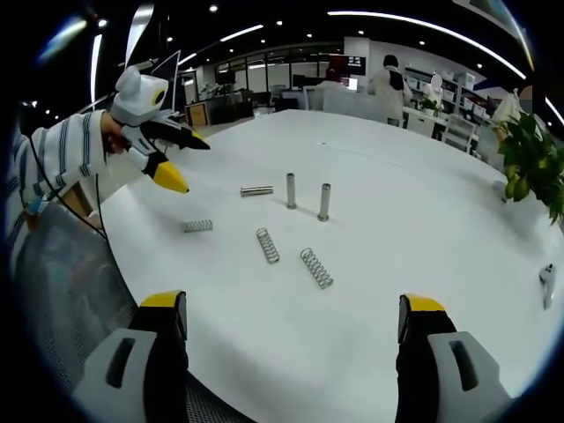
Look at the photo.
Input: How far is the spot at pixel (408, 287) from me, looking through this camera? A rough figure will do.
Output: It's about 181 mm away.
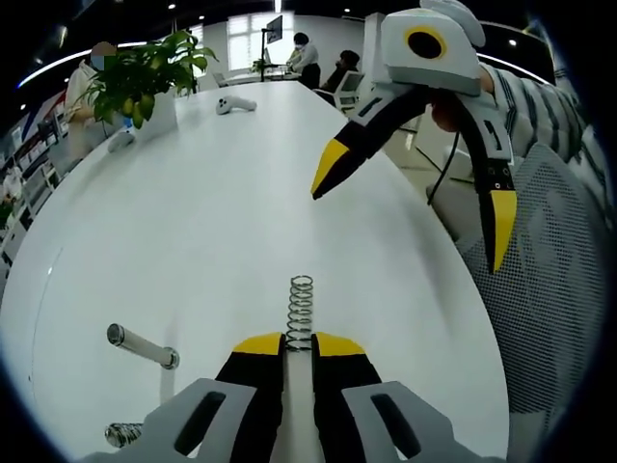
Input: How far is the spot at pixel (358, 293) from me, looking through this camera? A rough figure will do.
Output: It's about 144 mm away.
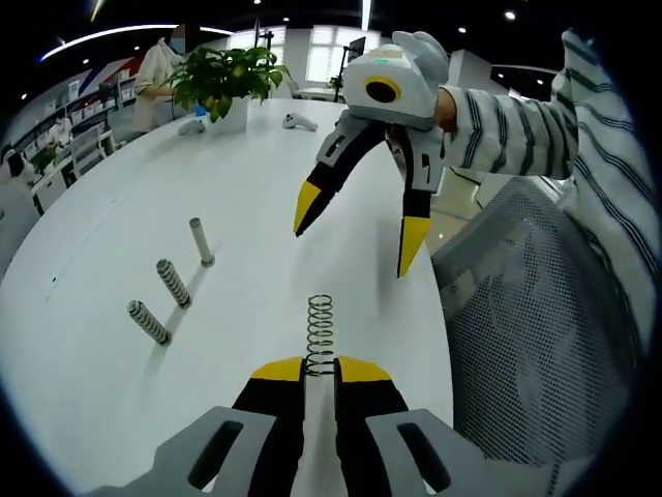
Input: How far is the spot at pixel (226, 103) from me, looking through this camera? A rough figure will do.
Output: It's about 478 mm away.
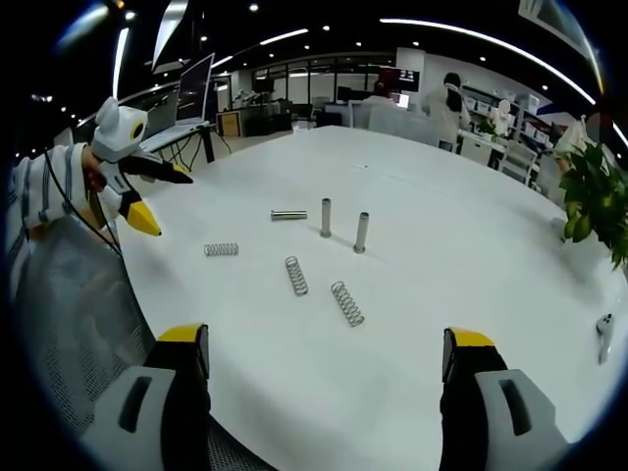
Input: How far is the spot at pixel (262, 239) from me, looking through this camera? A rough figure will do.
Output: It's about 301 mm away.
